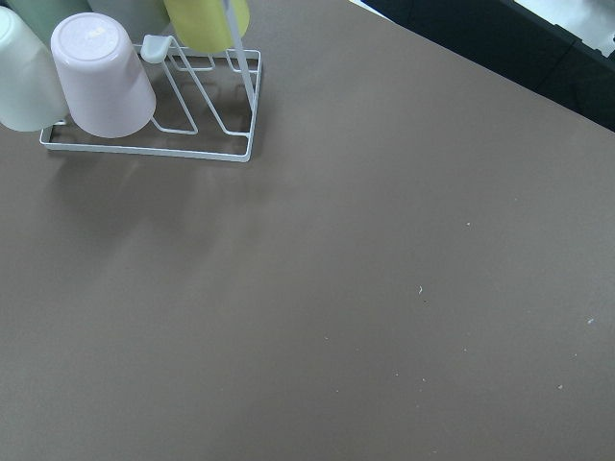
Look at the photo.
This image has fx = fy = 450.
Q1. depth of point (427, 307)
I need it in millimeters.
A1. about 438 millimeters

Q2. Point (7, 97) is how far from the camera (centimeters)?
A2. about 37.0 centimeters

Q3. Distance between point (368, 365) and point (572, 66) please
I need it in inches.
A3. about 15.1 inches

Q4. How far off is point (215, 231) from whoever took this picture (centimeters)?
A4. about 46.3 centimeters

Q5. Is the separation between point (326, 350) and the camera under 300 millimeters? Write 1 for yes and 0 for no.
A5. 0

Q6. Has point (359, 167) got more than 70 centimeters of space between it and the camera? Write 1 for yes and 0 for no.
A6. 0

